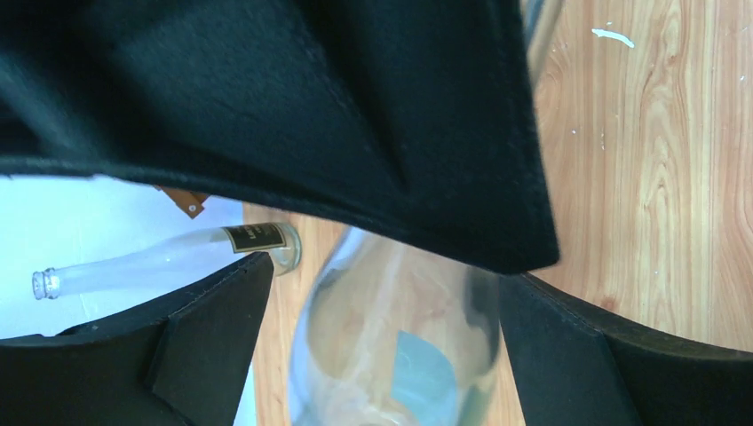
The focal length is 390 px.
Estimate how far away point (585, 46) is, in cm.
30.0
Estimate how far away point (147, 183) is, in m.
0.061
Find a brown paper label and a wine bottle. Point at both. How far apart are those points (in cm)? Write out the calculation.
Brown paper label: pixel (257, 237), depth ≈ 53.0 cm
Wine bottle: pixel (176, 262), depth ≈ 46.0 cm
Offset across the image ≈ 8.1 cm
Depth offset = 53.0 - 46.0 = 7.0 cm
Distance = √(offset across the image² + depth offset²) = √(8.1² + 7.0²) = 10.7 cm
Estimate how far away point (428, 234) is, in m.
0.074
